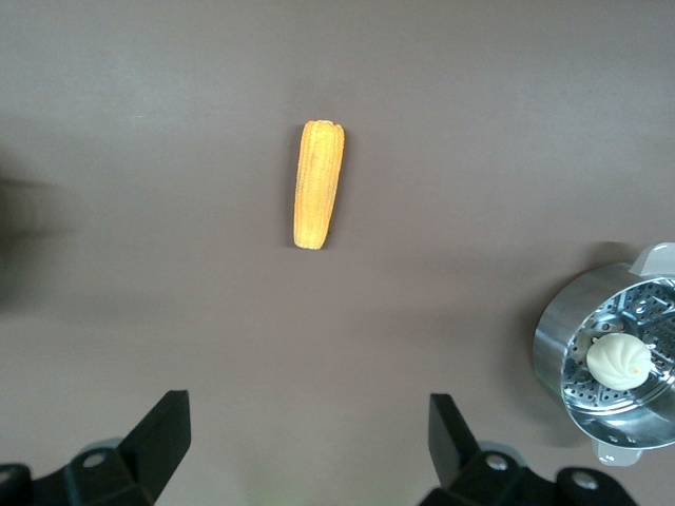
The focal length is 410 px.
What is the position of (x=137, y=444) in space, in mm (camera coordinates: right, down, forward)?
(-57, 54, 114)

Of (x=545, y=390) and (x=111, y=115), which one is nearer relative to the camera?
(x=111, y=115)

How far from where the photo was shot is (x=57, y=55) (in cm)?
47.9

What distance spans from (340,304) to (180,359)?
239mm

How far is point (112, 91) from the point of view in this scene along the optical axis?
48.9cm

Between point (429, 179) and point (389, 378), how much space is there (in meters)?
0.287

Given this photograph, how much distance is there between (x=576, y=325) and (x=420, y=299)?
192 millimetres

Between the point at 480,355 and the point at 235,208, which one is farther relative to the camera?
the point at 480,355

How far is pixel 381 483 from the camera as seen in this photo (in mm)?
631

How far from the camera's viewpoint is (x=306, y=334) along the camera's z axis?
1.867 ft

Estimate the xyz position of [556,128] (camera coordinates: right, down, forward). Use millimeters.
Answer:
(275, -161, 515)

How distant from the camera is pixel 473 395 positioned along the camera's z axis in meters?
0.599

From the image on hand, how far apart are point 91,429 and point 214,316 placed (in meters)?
0.261

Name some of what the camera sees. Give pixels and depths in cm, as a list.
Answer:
- white bun [620,359]: 54.1 cm

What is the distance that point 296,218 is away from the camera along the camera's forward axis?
0.500 metres

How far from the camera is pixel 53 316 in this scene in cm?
55.2

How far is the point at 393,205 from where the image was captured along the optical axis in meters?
0.531

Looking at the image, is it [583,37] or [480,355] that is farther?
[480,355]
